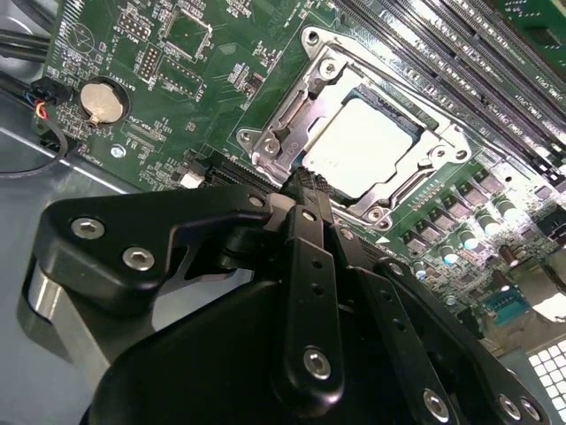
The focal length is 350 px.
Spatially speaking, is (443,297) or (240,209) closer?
(240,209)

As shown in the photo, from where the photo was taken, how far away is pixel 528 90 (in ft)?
0.507

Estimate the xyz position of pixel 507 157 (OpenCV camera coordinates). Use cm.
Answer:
(11.4, -2.7, 17.5)

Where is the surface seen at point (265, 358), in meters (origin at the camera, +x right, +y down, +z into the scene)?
(-0.003, 0.028, 0.067)

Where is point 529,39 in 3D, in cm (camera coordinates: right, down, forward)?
(9.9, -6.9, 13.9)

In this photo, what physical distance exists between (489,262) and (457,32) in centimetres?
14.1

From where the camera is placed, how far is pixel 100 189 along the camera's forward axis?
18.7 cm

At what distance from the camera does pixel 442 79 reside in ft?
0.502

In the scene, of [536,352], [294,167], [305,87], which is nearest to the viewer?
[305,87]

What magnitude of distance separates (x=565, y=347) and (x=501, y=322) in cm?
3.7

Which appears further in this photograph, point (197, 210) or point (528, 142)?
point (528, 142)

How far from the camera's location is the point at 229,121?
0.569 feet

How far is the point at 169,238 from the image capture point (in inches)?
3.15

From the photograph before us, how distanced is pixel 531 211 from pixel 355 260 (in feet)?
0.473

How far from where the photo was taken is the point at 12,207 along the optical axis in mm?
152

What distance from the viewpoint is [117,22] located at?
15.0 cm

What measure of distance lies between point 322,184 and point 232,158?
56 millimetres

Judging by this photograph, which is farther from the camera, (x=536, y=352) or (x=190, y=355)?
(x=536, y=352)

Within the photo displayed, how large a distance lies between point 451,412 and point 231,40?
15.1 cm

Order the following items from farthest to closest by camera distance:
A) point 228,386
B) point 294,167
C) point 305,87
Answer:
point 294,167
point 305,87
point 228,386

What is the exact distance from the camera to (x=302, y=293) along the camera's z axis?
0.079 metres

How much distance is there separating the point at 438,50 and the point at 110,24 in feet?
0.463

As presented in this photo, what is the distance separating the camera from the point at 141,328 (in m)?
0.070
